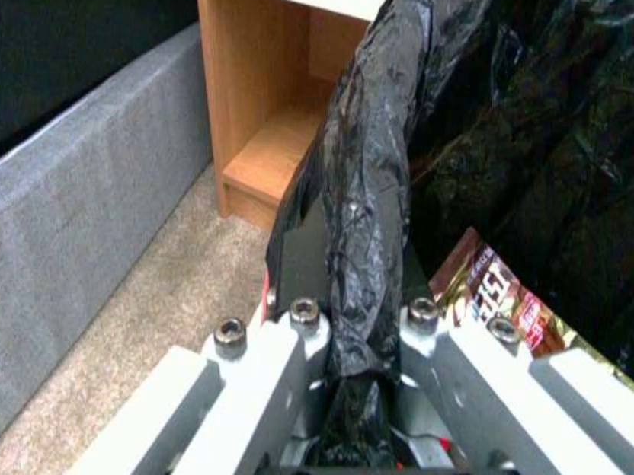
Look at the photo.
### Of the spot at x=543, y=39 and the spot at x=30, y=157, which sits deeper in the scene?
The spot at x=30, y=157.

### Which one is more distant from the lens: the spot at x=253, y=251 or the spot at x=75, y=24?
The spot at x=253, y=251.

### What is the depth value of the spot at x=23, y=148?
381 millimetres.

### what is distance of the spot at x=23, y=221 to the camera
363 millimetres.

